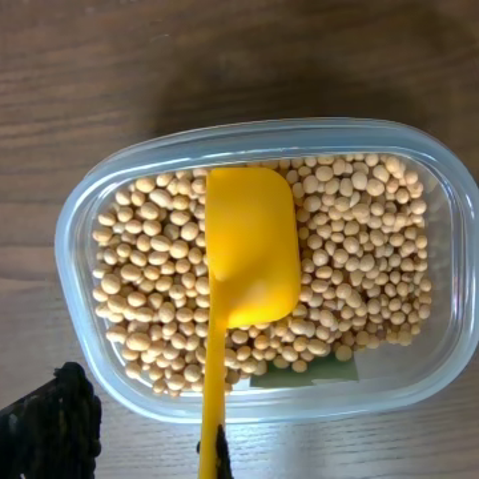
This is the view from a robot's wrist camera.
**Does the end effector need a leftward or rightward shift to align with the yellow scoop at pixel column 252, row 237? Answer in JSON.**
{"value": "left"}

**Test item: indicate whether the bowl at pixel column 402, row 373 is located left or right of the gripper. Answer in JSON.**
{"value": "right"}

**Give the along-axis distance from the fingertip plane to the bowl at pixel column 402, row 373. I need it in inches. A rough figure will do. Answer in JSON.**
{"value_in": 3}

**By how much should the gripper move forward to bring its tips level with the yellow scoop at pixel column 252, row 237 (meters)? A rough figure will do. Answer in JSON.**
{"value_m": 0.07}

